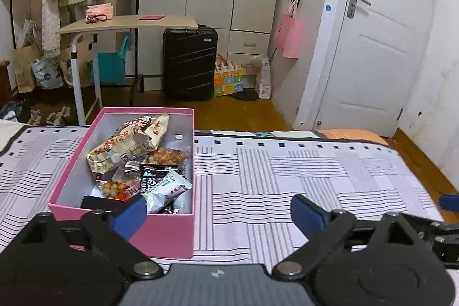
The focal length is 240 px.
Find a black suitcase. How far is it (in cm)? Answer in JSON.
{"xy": [190, 63], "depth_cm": 156.6}
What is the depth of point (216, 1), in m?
1.553
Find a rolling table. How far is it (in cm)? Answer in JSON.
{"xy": [128, 25], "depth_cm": 81.7}
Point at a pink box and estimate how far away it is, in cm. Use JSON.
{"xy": [167, 238], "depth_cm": 30.4}
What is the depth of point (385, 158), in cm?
59.6
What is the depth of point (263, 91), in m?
1.907
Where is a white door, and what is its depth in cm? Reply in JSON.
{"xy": [376, 46], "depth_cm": 124.2}
